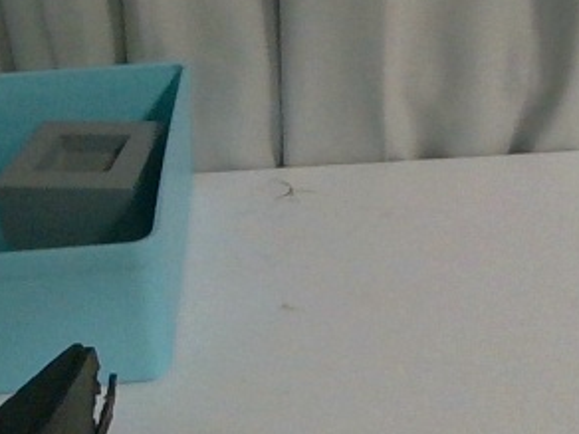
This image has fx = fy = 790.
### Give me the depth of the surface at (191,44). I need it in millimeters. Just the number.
589

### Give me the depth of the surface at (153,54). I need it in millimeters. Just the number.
586

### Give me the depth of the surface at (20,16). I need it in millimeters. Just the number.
570

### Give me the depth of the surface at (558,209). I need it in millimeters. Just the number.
598

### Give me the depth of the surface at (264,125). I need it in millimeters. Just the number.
639

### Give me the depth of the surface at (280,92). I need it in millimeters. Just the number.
631

